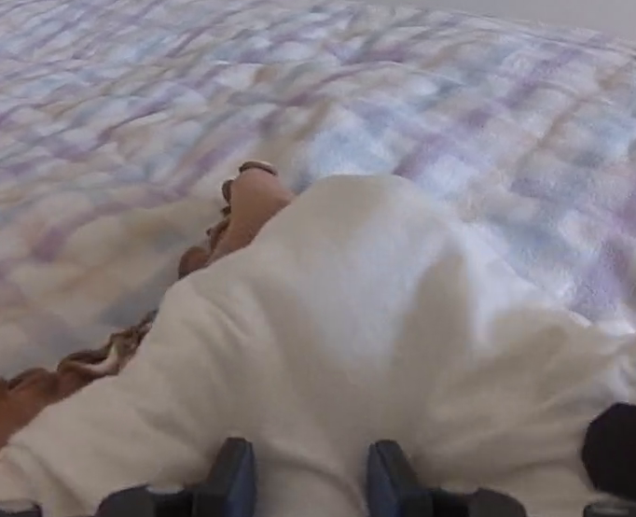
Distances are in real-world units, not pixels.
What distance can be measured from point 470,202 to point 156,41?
395mm

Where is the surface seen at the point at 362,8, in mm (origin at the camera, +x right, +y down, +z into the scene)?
(39, -219, 583)

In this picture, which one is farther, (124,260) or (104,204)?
(104,204)

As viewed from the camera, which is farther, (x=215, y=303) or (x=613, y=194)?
(x=613, y=194)

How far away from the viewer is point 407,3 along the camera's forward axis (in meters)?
1.32

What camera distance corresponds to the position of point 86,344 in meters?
0.23

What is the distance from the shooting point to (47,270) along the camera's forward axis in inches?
10.86

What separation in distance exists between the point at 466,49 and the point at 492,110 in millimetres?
105

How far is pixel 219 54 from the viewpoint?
527 millimetres

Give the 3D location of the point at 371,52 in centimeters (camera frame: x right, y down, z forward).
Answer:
(3.8, -14.7, 48.3)

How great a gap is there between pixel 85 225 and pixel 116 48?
35.3cm

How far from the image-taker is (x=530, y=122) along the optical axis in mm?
366

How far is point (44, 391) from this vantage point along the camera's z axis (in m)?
0.16

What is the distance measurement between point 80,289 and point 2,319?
35 millimetres

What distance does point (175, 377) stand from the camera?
14.6 centimetres

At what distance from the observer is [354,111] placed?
1.226 ft

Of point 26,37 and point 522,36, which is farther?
point 26,37

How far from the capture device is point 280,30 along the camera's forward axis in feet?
1.82

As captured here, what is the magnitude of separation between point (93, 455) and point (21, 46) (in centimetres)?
61.1

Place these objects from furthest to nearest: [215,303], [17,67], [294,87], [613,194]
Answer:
[17,67], [294,87], [613,194], [215,303]

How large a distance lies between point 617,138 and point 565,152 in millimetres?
36

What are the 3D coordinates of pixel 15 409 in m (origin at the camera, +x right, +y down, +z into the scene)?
(-0.073, 0.036, 0.154)

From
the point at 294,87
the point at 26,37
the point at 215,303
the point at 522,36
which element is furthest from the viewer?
the point at 26,37
